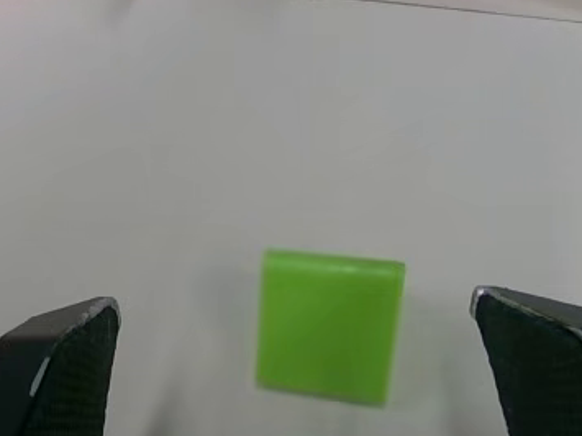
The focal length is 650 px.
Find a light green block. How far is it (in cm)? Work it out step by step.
Location: (331, 325)
Endpoints: (319, 396), (335, 255)
Apparent size = √((335 − 319)² + (396 − 255)²) = 142 px
Physical size ≈ 3.1 cm
Distance from the camera = focal length × physical size / apparent size = 650 × 3.1 / 142 = 14.2 cm
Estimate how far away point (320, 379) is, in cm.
13.6
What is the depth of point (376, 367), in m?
0.133
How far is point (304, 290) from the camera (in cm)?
13.3
